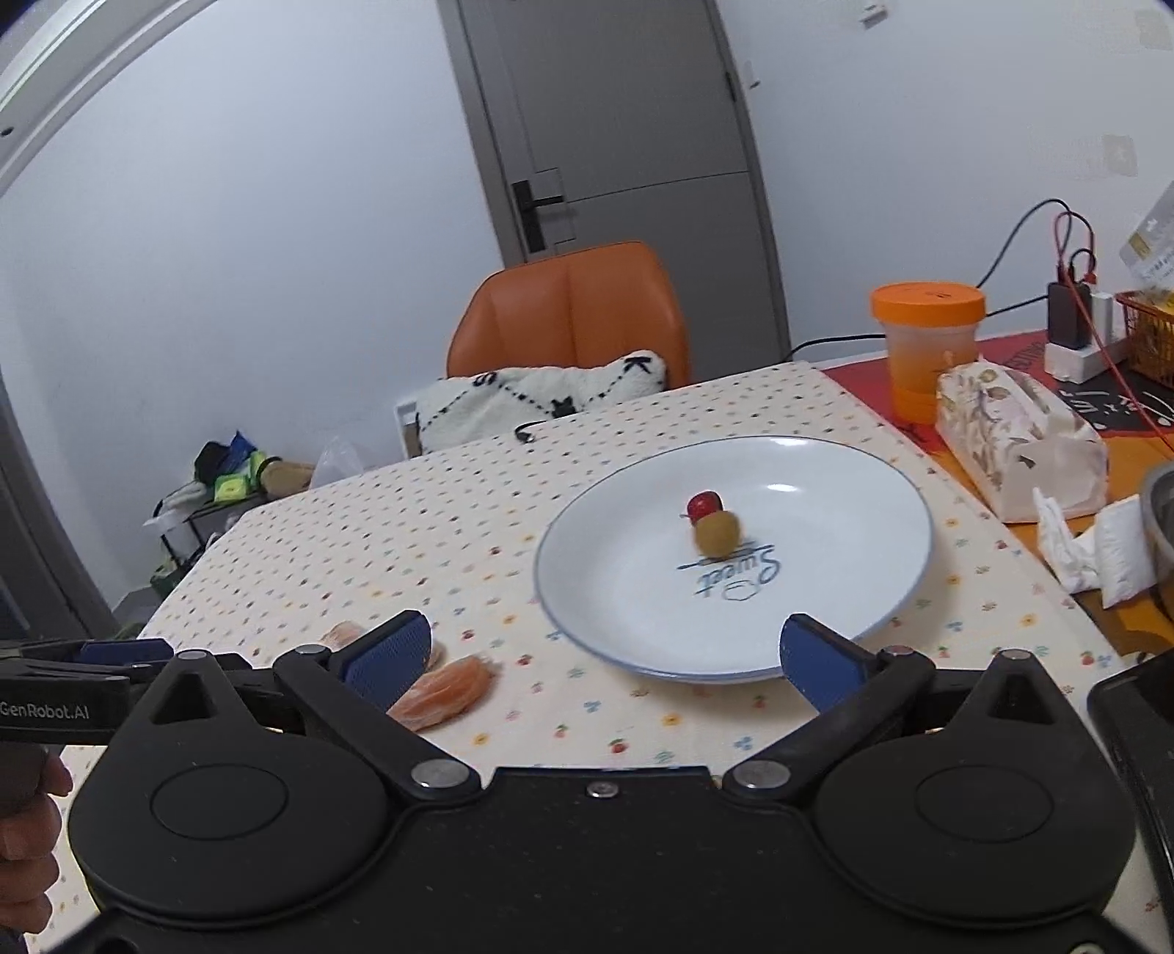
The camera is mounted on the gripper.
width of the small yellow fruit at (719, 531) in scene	26 mm.
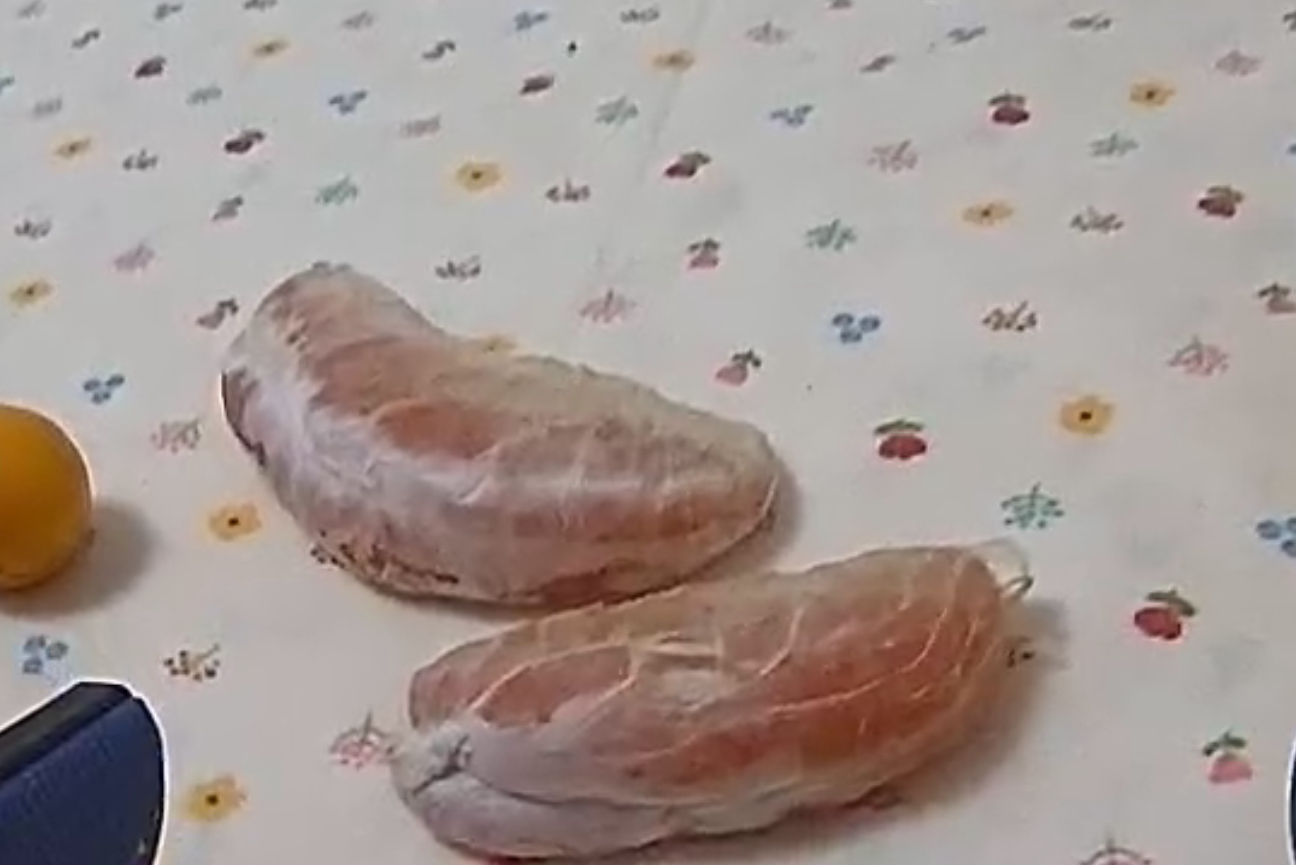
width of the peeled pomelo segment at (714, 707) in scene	27 mm.
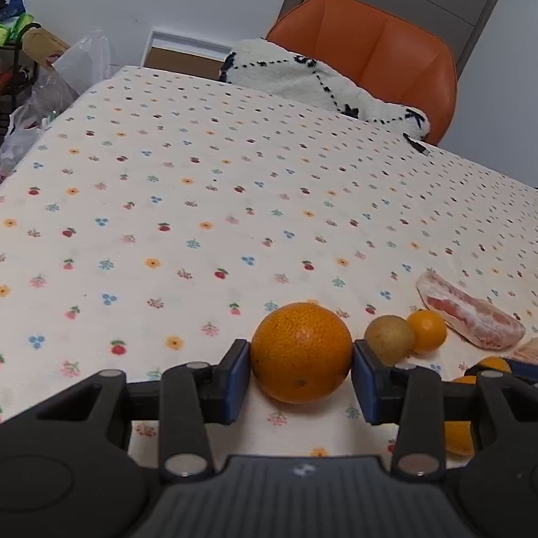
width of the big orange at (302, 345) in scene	37 mm.
